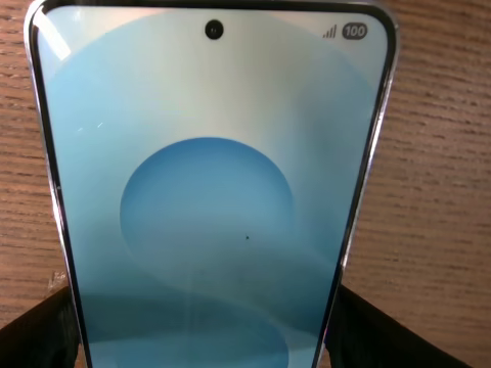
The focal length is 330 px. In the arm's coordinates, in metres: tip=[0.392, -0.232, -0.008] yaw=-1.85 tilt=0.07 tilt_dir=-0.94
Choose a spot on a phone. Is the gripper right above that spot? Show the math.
Phone: at (211, 98)
Going straight down, the gripper lands at: (201, 302)
Offset right in the picture ≈ 0.001 m
Offset up in the picture ≈ 0.058 m
Picture right, in the arm's axes = (cos(yaw), sin(yaw)) = (cos(-1.85), sin(-1.85)) = (-0.276, -0.961)
Picture up, in the arm's axes = (-sin(yaw), cos(yaw)) = (0.961, -0.276)
Move = offset right × picture right + offset up × picture up = 0.001 × (-0.276, -0.961) + 0.058 × (0.961, -0.276) = (0.055, -0.017) m
Target = tip + move = (0.392, -0.232) + (0.055, -0.017) = (0.447, -0.249) m
Length of the move = √(0.055² + (-0.017)²) = 0.058 m
Lined up (within 0.02 m)? 0.058 ≥ 0.02, so no
